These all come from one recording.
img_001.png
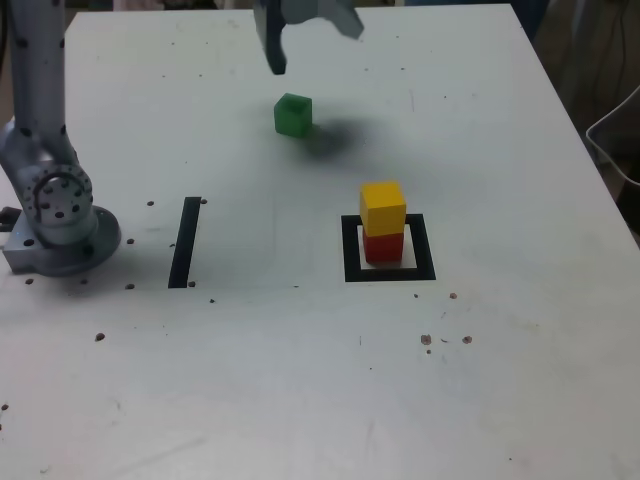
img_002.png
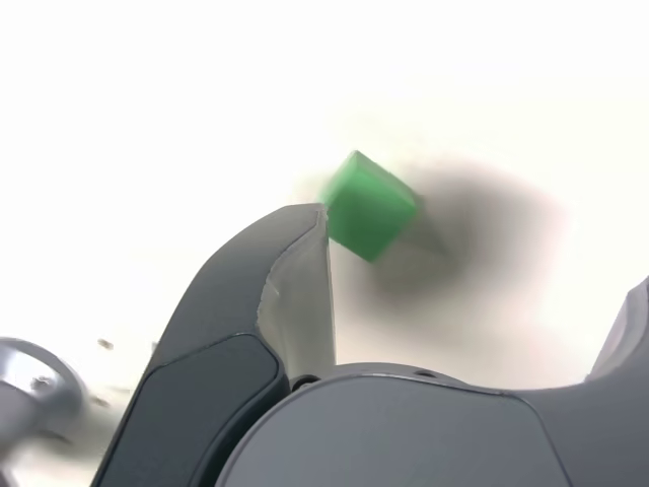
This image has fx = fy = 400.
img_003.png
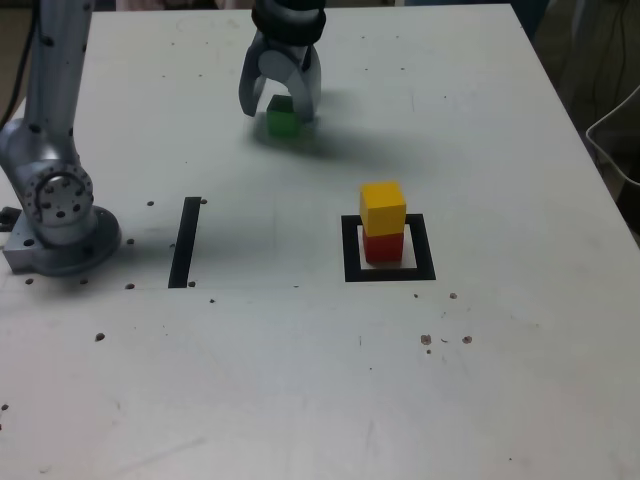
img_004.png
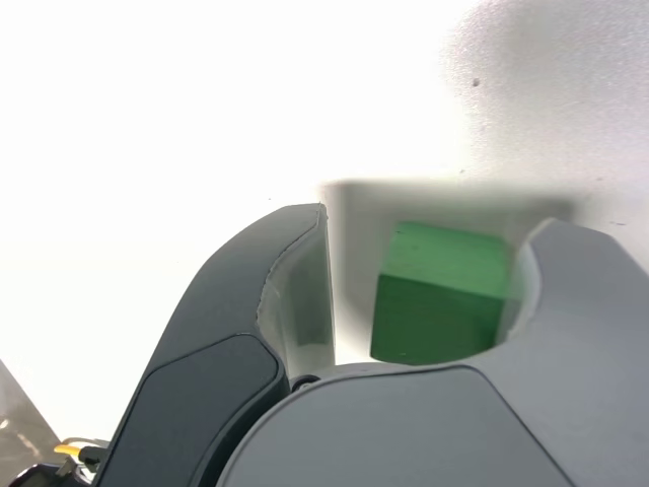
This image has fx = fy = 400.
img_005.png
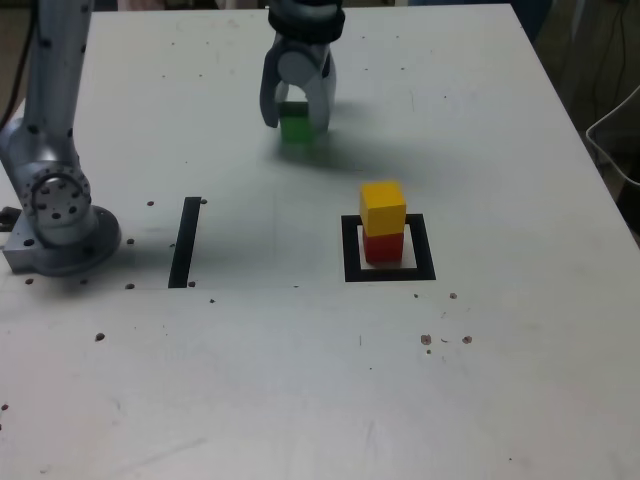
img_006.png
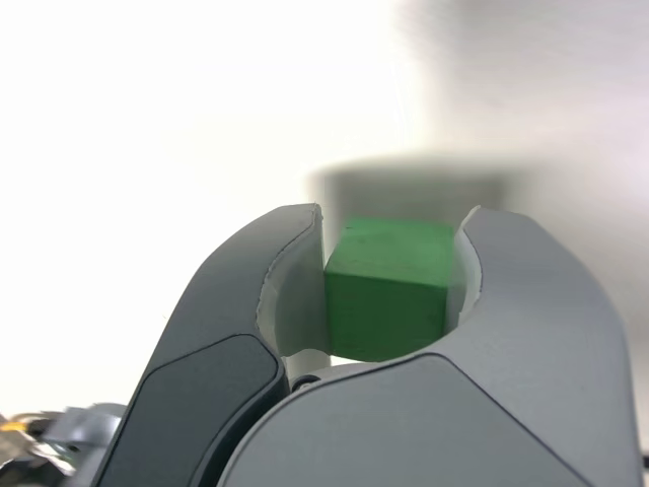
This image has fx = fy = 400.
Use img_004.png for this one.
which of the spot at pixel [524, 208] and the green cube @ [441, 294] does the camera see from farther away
The spot at pixel [524, 208]
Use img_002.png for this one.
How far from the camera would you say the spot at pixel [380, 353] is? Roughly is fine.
289 millimetres
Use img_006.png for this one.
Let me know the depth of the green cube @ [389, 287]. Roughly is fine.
117 millimetres
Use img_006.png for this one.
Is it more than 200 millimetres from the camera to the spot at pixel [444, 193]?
No
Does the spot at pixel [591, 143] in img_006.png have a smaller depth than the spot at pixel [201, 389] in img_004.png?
No
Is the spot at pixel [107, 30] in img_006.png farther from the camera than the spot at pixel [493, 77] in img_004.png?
Yes
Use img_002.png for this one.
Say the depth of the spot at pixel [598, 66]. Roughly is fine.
198 millimetres
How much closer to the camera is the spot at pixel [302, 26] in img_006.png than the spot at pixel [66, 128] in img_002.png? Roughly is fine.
106 millimetres
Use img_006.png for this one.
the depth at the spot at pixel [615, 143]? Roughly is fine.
132 millimetres
